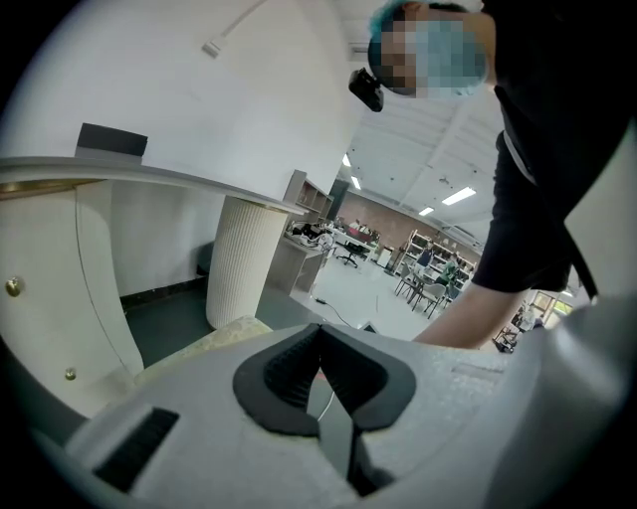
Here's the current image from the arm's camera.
The Euclidean distance from the surface at <381, 171> to the surface at <366, 205> measures 3.9 feet.
The z-distance from the camera to the surface at <405, 316> is 7.9 feet.
Measured from the camera, the surface at <381, 171> is 12.1 feet away.
Measured from the camera, the surface at <366, 205> is 15.2 feet away.
From the viewpoint of this photo, the surface at <398, 315> is 7.7 feet away.
The range from the camera to the surface at <436, 289> is 8.4 feet.
